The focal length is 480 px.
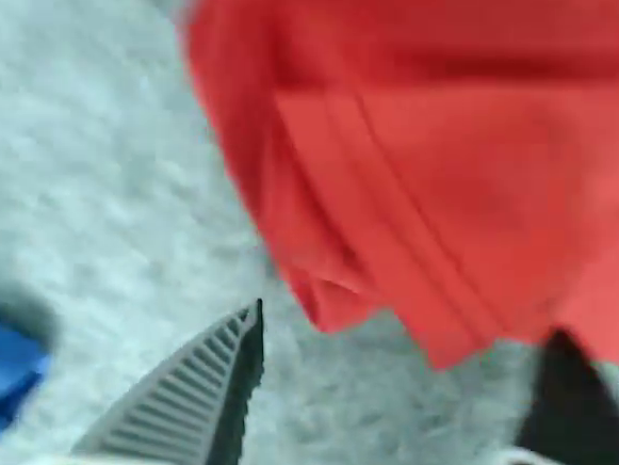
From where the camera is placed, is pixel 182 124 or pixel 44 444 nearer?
pixel 182 124

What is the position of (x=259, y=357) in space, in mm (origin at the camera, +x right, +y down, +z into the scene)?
(-12, 31, 118)

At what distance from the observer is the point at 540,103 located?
126 mm

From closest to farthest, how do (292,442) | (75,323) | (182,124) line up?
(182,124), (75,323), (292,442)

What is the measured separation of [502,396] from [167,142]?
0.149m

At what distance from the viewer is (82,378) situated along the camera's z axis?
6.57 inches

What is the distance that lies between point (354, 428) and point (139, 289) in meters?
0.097

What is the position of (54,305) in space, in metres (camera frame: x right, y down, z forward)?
(-0.080, 0.023, 0.152)

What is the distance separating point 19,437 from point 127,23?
15.7 centimetres

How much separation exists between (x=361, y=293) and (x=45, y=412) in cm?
12.4

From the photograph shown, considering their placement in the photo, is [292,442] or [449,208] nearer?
[449,208]

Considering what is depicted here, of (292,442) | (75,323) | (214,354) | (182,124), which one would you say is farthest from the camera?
(292,442)

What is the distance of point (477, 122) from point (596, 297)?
0.254 feet

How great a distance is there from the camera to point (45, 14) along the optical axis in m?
0.111

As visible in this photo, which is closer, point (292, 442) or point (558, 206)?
point (558, 206)

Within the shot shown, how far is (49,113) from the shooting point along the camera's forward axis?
0.123 metres

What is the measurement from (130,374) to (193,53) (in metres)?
0.110

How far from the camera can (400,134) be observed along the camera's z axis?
130 mm

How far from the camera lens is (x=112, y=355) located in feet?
0.532

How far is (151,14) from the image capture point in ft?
0.367

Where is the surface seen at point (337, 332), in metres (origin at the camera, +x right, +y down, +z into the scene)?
(0.009, 0.033, 0.162)

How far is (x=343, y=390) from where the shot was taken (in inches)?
6.91

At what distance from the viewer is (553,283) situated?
15.2 centimetres
